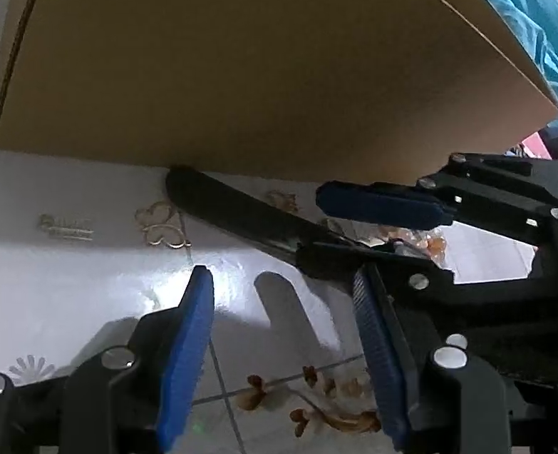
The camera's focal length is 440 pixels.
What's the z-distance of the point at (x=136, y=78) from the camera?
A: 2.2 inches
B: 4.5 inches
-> B
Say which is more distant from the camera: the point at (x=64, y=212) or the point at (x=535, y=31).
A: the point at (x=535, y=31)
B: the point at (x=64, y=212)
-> A
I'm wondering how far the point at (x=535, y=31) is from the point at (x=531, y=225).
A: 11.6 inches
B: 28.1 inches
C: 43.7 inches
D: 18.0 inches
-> B
